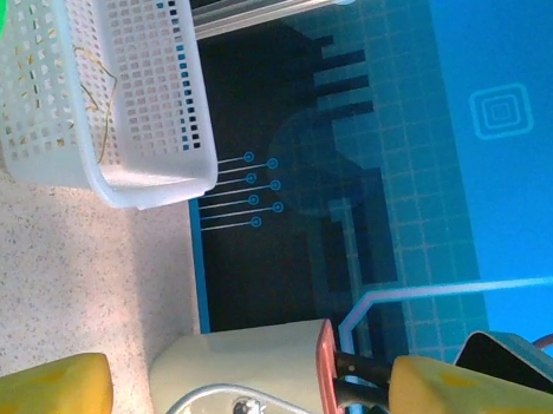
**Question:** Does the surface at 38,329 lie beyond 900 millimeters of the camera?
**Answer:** nope

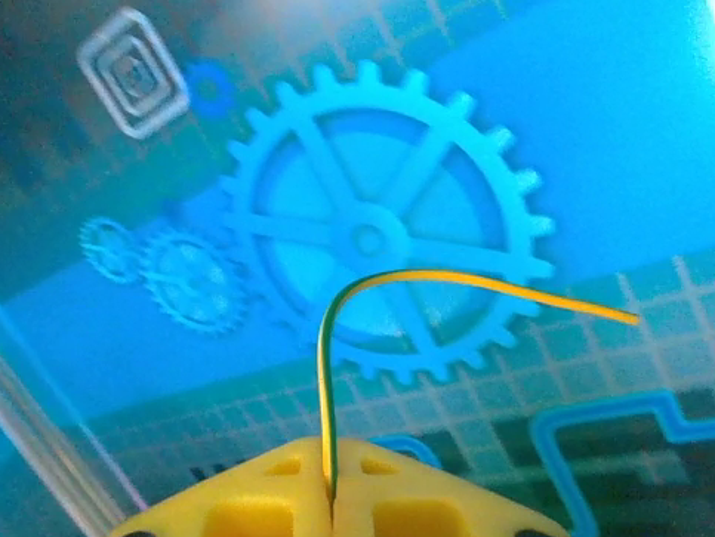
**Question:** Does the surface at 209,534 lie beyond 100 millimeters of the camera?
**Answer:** nope

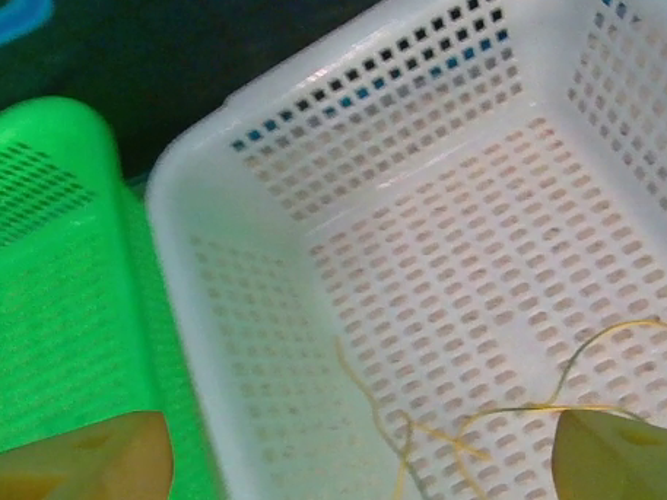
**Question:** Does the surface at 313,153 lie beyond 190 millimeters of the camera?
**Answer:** yep

